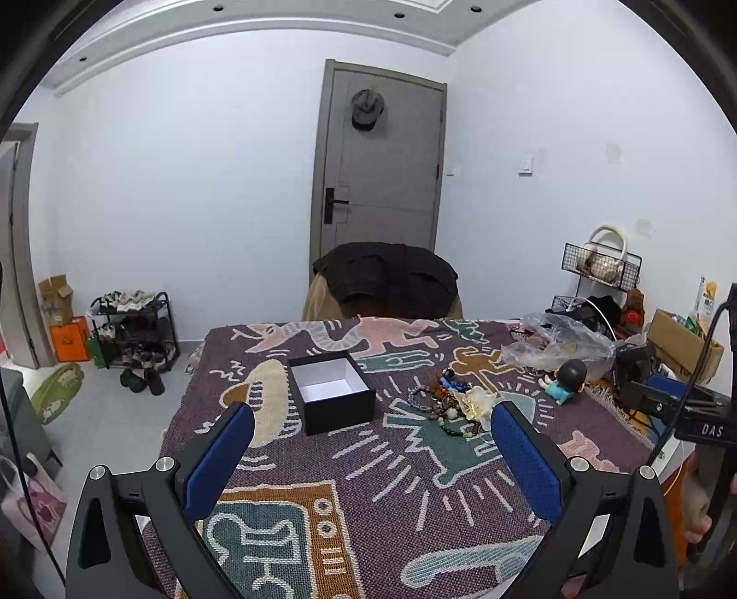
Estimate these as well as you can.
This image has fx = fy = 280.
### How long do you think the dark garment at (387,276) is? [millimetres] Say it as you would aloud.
Four hundred ninety-four millimetres

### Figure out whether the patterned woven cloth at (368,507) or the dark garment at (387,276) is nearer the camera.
The patterned woven cloth

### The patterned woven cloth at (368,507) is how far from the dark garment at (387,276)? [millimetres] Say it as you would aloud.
Seven hundred forty millimetres

